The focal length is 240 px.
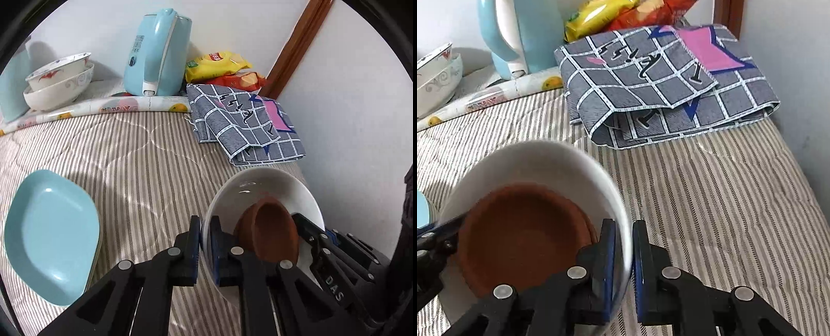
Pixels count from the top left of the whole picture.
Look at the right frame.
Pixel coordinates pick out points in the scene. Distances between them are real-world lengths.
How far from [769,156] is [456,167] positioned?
0.413m

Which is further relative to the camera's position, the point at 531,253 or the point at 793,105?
the point at 793,105

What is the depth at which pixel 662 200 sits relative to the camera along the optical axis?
0.225m

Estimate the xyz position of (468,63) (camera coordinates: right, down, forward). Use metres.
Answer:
(-0.377, -0.254, 0.444)

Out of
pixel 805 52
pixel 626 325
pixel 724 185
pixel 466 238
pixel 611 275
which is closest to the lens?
pixel 611 275

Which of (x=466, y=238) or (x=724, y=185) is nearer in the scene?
(x=466, y=238)

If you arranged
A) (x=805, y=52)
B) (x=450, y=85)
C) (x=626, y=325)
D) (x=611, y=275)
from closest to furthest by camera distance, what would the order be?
(x=611, y=275) < (x=626, y=325) < (x=805, y=52) < (x=450, y=85)

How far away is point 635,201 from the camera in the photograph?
228mm

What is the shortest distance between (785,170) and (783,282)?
13.0 centimetres

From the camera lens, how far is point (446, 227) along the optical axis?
4.17 inches

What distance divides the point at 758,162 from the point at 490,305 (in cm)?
27.4

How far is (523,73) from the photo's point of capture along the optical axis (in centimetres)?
34.4

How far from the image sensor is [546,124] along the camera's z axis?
0.998ft

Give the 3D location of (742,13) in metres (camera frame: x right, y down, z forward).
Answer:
(0.272, -0.351, 0.407)

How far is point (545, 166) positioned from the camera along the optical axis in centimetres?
13.8

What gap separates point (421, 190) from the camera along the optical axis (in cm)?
25.7

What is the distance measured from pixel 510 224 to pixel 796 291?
24.2cm

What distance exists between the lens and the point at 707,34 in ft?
0.966

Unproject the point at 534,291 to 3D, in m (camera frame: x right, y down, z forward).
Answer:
(-0.031, 0.043, 0.070)

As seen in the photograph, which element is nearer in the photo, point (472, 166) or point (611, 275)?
point (611, 275)

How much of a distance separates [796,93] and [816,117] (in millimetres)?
65

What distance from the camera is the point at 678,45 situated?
284 mm

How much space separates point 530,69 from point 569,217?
0.320 metres
